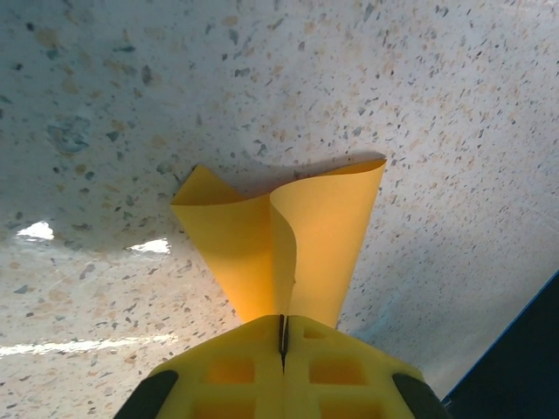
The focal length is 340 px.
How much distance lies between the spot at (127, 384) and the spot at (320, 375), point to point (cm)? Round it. 8
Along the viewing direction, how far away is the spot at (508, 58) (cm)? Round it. 14
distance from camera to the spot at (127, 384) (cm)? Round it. 12
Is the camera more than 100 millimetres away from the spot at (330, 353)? No.
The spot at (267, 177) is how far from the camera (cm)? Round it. 10
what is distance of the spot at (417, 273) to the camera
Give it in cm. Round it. 21
